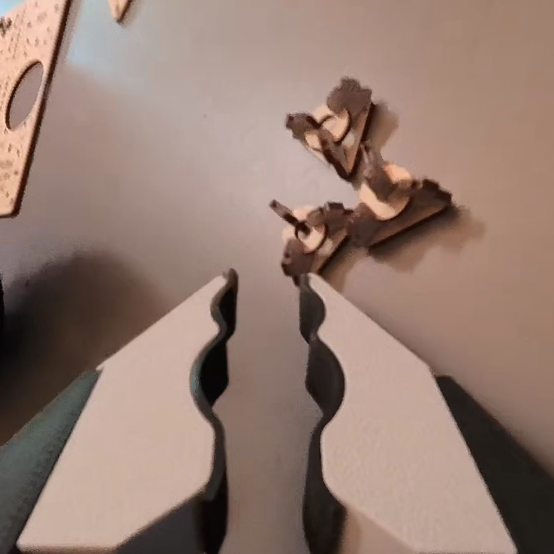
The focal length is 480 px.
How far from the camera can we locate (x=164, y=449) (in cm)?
7.5

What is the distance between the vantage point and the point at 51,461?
72 millimetres

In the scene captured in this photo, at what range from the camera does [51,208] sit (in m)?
0.299

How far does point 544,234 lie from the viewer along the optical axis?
0.133 m

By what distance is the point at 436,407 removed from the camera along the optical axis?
0.279ft

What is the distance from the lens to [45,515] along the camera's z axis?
0.064 metres

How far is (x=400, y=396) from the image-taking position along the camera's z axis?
87 millimetres

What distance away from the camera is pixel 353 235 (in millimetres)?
155
